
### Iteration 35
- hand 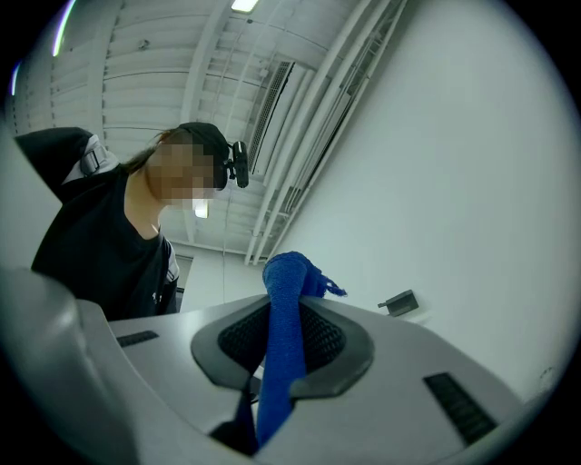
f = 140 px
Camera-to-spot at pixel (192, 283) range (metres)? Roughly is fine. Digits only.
2.1
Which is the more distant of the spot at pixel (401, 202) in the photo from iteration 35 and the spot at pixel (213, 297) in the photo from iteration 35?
spot at pixel (213, 297) in the photo from iteration 35

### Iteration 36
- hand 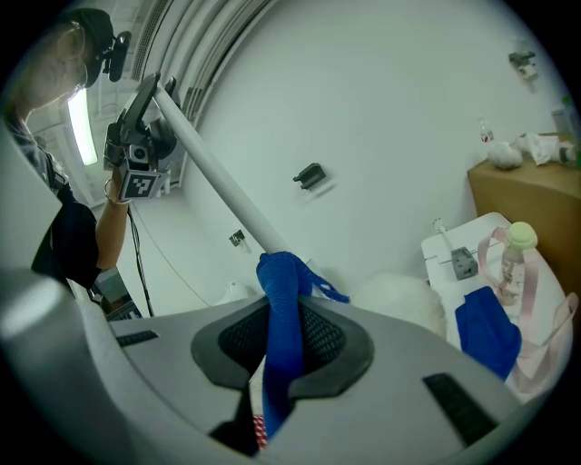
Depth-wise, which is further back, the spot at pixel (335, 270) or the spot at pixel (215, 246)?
spot at pixel (215, 246)

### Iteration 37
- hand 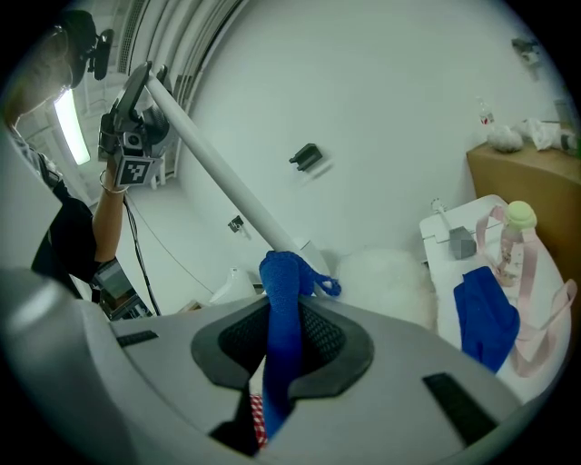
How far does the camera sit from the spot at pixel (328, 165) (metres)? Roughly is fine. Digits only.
0.8
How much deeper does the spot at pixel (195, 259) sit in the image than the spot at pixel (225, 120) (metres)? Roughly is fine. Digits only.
1.0
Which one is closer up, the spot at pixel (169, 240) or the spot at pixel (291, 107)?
spot at pixel (291, 107)
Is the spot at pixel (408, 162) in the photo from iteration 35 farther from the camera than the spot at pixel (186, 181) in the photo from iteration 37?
no
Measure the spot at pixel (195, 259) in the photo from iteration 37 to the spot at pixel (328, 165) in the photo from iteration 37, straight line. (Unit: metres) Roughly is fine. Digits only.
2.4

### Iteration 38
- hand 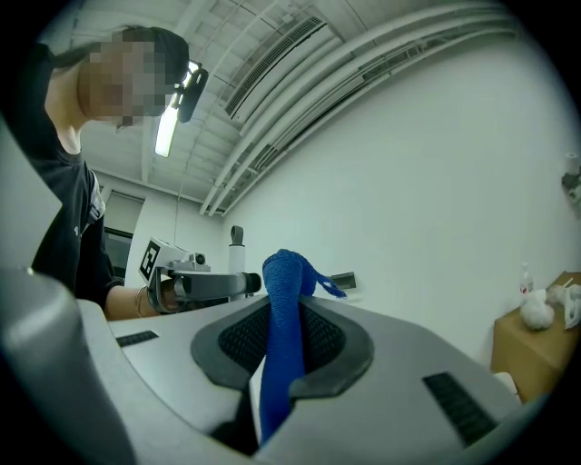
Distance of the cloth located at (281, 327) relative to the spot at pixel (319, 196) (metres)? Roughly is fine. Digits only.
1.1
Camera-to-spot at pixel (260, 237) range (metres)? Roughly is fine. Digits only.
1.6
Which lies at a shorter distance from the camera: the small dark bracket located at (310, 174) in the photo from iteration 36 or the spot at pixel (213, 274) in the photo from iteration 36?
small dark bracket located at (310, 174) in the photo from iteration 36
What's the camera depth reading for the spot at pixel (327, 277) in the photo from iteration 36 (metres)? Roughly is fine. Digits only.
1.1
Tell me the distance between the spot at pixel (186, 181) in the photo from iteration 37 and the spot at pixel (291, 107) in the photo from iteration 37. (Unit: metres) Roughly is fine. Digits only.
2.1
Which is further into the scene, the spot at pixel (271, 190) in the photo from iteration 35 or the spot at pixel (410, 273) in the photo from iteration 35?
spot at pixel (271, 190) in the photo from iteration 35
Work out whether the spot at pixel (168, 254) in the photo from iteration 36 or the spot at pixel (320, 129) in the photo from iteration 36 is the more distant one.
spot at pixel (168, 254) in the photo from iteration 36
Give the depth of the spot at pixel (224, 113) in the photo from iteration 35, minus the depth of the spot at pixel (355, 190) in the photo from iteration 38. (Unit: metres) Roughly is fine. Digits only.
0.3
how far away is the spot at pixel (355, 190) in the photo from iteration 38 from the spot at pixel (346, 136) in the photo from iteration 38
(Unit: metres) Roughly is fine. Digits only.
0.6
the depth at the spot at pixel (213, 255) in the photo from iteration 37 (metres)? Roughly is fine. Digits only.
2.2
